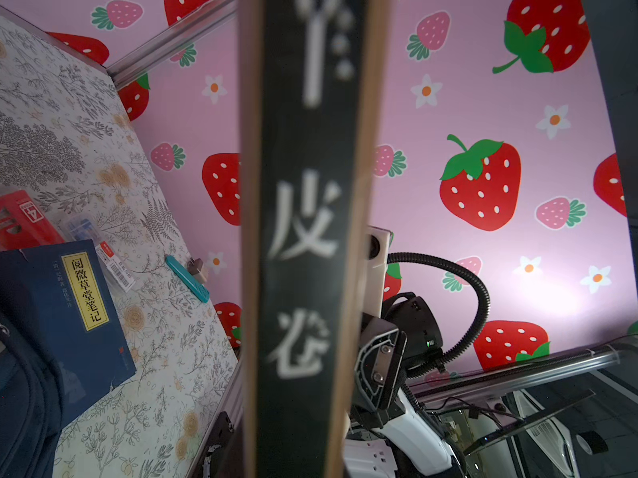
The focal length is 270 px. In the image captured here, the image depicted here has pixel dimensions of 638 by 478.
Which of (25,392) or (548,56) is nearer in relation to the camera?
(25,392)

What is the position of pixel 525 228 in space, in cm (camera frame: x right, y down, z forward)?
(45.8, -2.1, 67.7)

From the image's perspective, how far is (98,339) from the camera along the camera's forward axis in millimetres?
300

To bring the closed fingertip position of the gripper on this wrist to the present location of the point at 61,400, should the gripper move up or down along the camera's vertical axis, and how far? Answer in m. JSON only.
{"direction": "down", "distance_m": 0.083}

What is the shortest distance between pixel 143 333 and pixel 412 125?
669 millimetres

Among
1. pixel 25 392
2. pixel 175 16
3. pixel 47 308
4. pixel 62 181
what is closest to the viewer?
pixel 25 392

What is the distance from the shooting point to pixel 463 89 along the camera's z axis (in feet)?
2.08

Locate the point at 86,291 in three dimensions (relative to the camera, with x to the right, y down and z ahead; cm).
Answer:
(-29.6, 6.2, 30.1)

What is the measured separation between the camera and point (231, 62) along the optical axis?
2.045ft

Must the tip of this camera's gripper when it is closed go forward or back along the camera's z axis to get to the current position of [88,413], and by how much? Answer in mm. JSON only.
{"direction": "forward", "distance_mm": 186}

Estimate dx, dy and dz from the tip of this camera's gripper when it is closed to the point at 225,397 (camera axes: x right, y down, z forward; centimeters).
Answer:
(-19.5, 27.5, 46.7)

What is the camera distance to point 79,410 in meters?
0.26

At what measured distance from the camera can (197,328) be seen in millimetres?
544

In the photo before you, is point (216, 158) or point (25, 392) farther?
point (216, 158)

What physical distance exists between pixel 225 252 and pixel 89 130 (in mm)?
368

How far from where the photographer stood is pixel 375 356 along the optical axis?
0.21 m

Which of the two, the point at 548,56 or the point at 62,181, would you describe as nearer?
the point at 62,181

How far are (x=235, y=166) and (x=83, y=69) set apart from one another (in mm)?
339

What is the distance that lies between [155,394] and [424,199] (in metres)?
0.65

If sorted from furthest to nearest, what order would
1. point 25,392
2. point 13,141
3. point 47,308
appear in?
point 13,141
point 47,308
point 25,392

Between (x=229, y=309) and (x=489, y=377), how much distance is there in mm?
695

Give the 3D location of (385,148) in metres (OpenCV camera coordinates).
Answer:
(0.147, -0.193, 0.651)

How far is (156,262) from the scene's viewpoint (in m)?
0.49

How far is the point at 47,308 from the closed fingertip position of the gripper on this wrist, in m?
0.33

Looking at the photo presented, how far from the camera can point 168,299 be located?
48.7 centimetres

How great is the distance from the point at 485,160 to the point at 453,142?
0.08 metres

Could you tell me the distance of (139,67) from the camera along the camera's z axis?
60.5 cm
